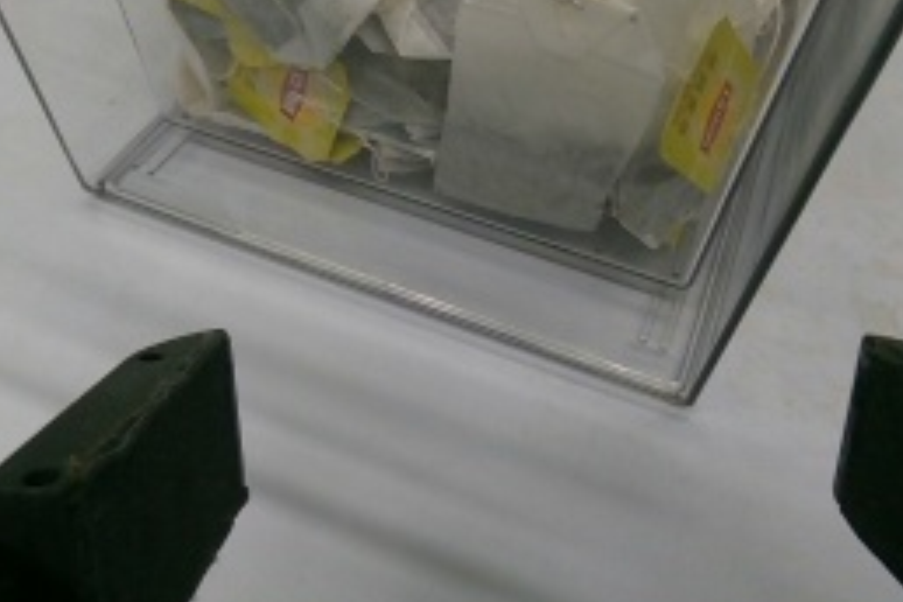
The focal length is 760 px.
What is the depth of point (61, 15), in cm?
15.9
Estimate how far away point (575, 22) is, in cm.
13.4
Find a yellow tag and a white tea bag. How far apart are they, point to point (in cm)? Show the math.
Yellow tag: pixel (708, 113), depth ≈ 14.6 cm
White tea bag: pixel (561, 75), depth ≈ 14.1 cm
Offset in the image plane ≈ 2.9 cm
Depth offset = 14.6 − 14.1 = 0.5 cm
Straight-line distance = √(offset in the image plane² + depth offset²) = √(2.9² + 0.5²) = 2.9 cm
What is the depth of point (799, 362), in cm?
16.9
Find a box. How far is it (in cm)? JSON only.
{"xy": [519, 236], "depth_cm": 17.9}
